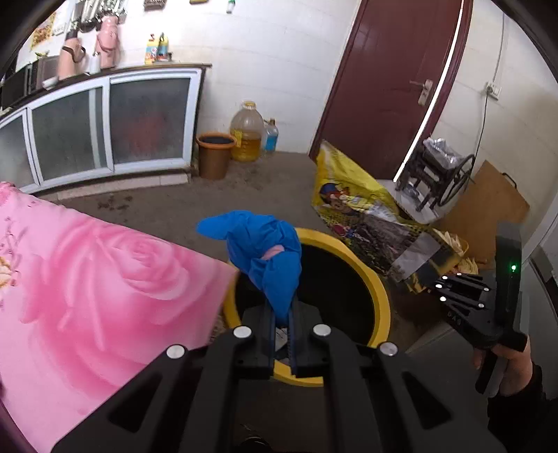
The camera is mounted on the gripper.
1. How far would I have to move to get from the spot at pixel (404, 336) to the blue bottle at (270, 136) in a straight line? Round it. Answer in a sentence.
The distance of the spot at pixel (404, 336) from the blue bottle at (270, 136) is about 1.72m.
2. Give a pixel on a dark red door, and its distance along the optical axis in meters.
(394, 87), 1.02m
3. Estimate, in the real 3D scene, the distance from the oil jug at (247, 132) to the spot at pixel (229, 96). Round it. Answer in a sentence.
Between the oil jug at (247, 132) and the spot at pixel (229, 96), the distance is 0.36m.
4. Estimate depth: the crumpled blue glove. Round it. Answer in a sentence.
From the look of it, the crumpled blue glove is 0.13m from the camera.
